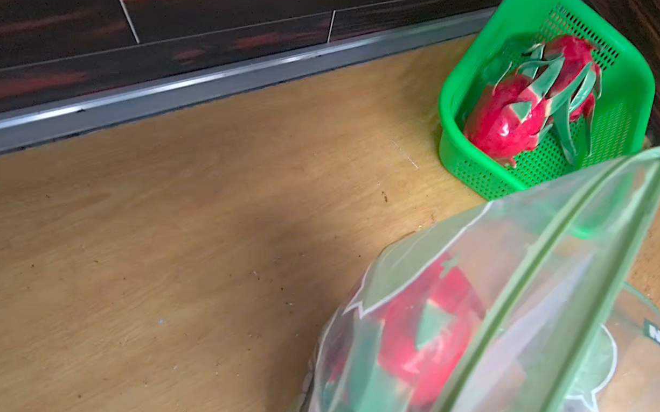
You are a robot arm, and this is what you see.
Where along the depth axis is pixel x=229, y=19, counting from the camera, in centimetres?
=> approx. 43.4 cm
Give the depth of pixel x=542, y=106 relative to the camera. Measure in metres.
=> approx. 0.424 m
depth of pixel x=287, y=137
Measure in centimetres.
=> approx. 46.4 cm
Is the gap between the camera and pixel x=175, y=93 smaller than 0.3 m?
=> no
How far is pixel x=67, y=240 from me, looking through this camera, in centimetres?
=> approx. 39.5 cm
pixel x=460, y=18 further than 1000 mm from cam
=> no
